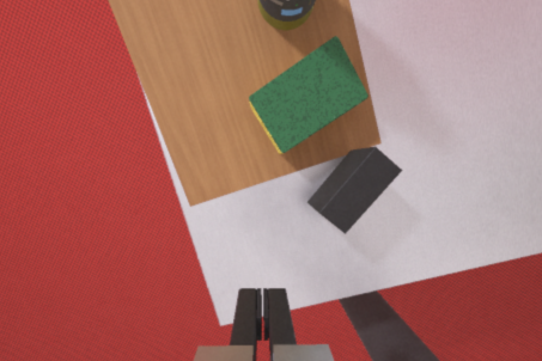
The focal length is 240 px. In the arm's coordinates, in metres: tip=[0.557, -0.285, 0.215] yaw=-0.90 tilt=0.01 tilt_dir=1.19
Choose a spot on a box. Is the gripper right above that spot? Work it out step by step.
Box: pixel (354, 187)
Going straight down, the gripper lands at: (262, 231)
Error right in the image ≈ 0.081 m
Error up in the image ≈ 0.057 m
Image right, in the arm's axes = (cos(yaw), sin(yaw)) = (cos(-0.90), sin(-0.90)) = (0.622, -0.783)
Image up, in the arm's axes = (-sin(yaw), cos(yaw)) = (0.783, 0.622)
Move = error right × image right + error up × image up = 0.081 × (0.622, -0.783) + 0.057 × (0.783, 0.622) = (0.095, -0.028) m
New position = tip + move = (0.557, -0.285) + (0.095, -0.028) = (0.652, -0.313) m
Length of the move = √(0.095² + (-0.028)²) = 0.099 m
Lined up (within 0.02 m)? 0.099 ≥ 0.02, so no
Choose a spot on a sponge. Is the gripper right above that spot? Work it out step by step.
Sponge: pixel (308, 96)
Going straight down, the gripper lands at: (262, 231)
Error right in the image ≈ 0.043 m
Error up in the image ≈ 0.137 m
Image right, in the arm's axes = (cos(yaw), sin(yaw)) = (cos(-0.90), sin(-0.90)) = (0.622, -0.783)
Image up, in the arm's axes = (-sin(yaw), cos(yaw)) = (0.783, 0.622)
Move = error right × image right + error up × image up = 0.043 × (0.622, -0.783) + 0.137 × (0.783, 0.622) = (0.134, 0.052) m
New position = tip + move = (0.557, -0.285) + (0.134, 0.052) = (0.691, -0.233) m
Length of the move = √(0.134² + 0.052²) = 0.144 m
Lined up (within 0.02 m)? 0.144 ≥ 0.02, so no
